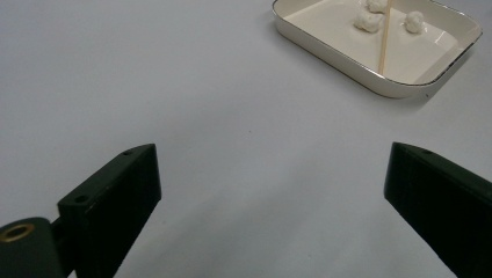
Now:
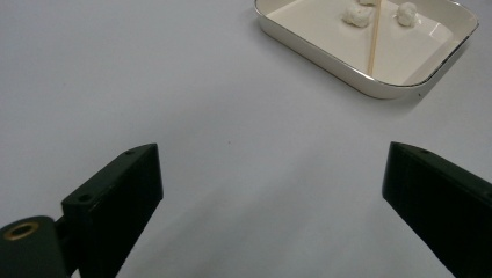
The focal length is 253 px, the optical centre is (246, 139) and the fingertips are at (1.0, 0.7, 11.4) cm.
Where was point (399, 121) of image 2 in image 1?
[408, 119]
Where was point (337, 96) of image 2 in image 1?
[349, 94]
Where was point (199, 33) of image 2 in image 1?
[218, 33]
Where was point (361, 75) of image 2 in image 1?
[373, 74]
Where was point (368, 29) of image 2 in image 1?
[378, 35]
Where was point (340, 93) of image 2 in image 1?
[352, 91]
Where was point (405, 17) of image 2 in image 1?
[413, 25]
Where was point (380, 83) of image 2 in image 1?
[391, 82]
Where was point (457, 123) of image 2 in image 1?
[463, 122]
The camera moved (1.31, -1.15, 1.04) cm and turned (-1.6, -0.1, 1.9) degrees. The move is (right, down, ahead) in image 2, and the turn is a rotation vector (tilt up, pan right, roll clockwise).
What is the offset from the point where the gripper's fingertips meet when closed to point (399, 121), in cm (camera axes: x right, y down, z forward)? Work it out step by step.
Match in image 1: (408, 119)
Lens distortion: small
Without the rotation = (408, 119) rotated by (1.6, 0.1, -1.9) degrees = (408, 106)
Parallax in y = 106 - 121 = -15 px
Pixels from centre = 106 - 139 = -33 px
Depth = (focal length * move down - pixels from centre * move ahead) / parallax = (253 * (-1.15) - (-33) * 1.04) / (-15) = (-290.95 - (-34.32)) / (-15) = -256.63 / (-15) = 17.1 cm
Right of the camera: about 10.5 cm
Down from the camera: about -1.2 cm
From the fingertips = (right, down, depth) - fingertips = (10.5, -1.2, 17.1) - (1.0, 0.7, 11.4) = (9.5, -1.9, 5.7) cm
Would closing now pinch that exact spot? no
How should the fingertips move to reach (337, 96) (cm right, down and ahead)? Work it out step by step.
Match in image 1: (349, 94)
Lens distortion: small
Without the rotation = (349, 94) rotated by (1.6, 0.1, -1.9) degrees = (348, 83)
Parallax in y = 83 - 96 = -13 px
Pixels from centre = 83 - 139 = -56 px
Depth = (focal length * move down - pixels from centre * move ahead) / parallax = (253 * (-1.15) - (-56) * 1.04) / (-13) = (-290.95 - (-58.24)) / (-13) = -232.71 / (-13) = 17.9 cm
Right of the camera = (x - centre x) * depth / focal length = (337 - 246) * 17.9 / 253 = 6.4 cm
Down from the camera = (y - centre y) * depth / focal length = (96 - 139) * 17.9 / 253 = -3.0 cm
From the fingertips = (right, down, depth) - fingertips = (6.4, -3.0, 17.9) - (1.0, 0.7, 11.4) = (5.4, -3.7, 6.5) cm
Would closing now pinch that exact spot? no
